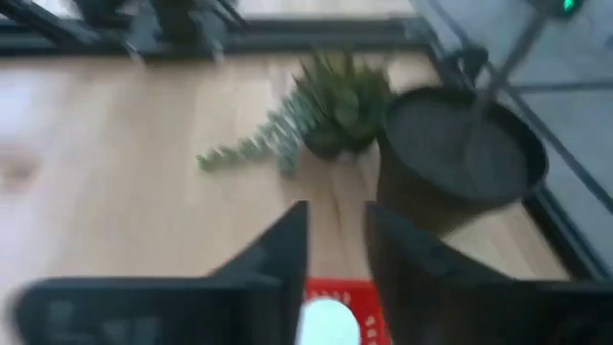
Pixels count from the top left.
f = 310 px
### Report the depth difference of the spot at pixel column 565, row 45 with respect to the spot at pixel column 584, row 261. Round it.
It's 205 centimetres farther away.

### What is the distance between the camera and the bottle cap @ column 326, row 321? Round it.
17 centimetres, roughly.

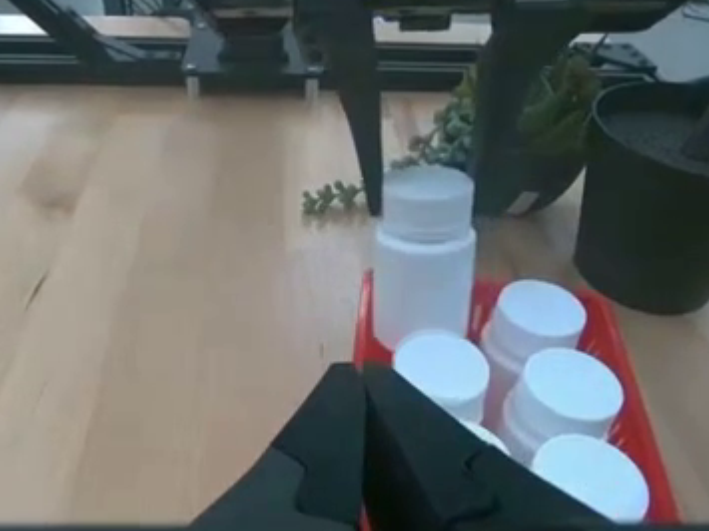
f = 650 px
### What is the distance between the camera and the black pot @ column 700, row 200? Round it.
33 centimetres, roughly.

